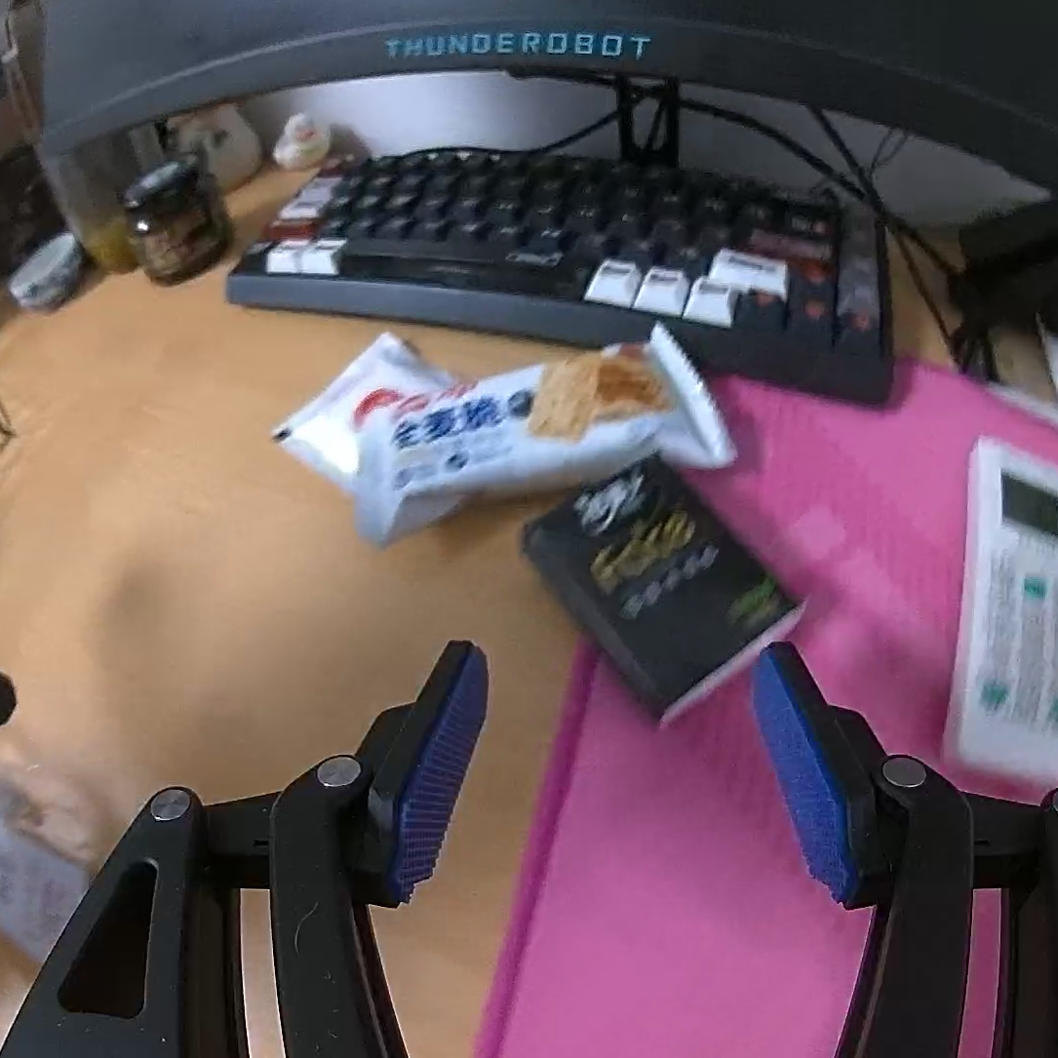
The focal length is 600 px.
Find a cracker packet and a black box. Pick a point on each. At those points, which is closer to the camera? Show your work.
Cracker packet: pixel (513, 440), depth ~ 17.0 cm
Black box: pixel (662, 581), depth ~ 14.8 cm
Depths: 14.8 < 17.0
Answer: black box
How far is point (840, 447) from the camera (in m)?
0.20
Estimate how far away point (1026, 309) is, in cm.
22.8
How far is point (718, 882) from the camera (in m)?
0.13
